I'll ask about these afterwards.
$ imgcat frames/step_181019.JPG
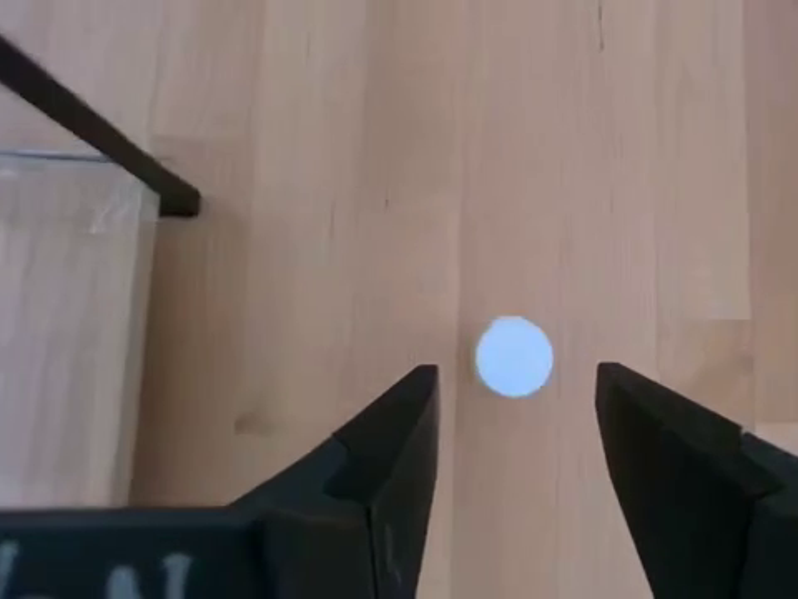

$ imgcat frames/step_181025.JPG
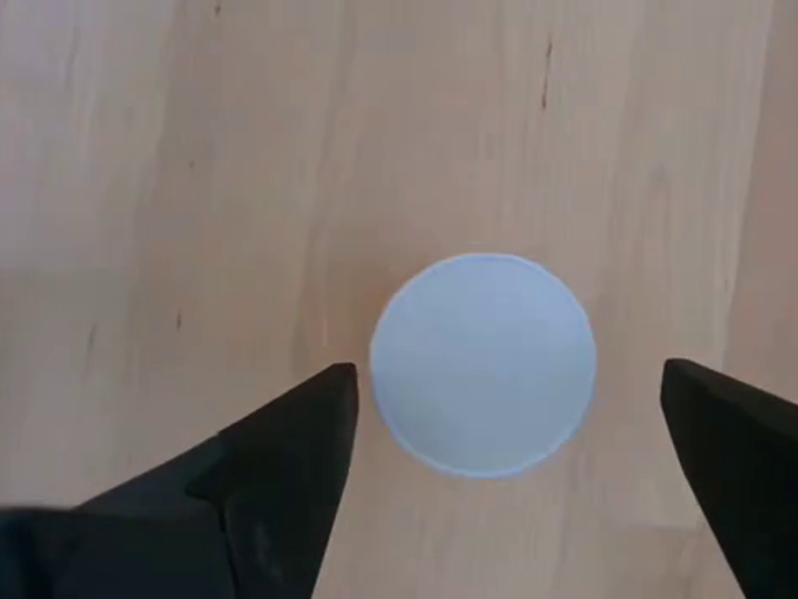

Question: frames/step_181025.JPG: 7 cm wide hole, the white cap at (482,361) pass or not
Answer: Yes

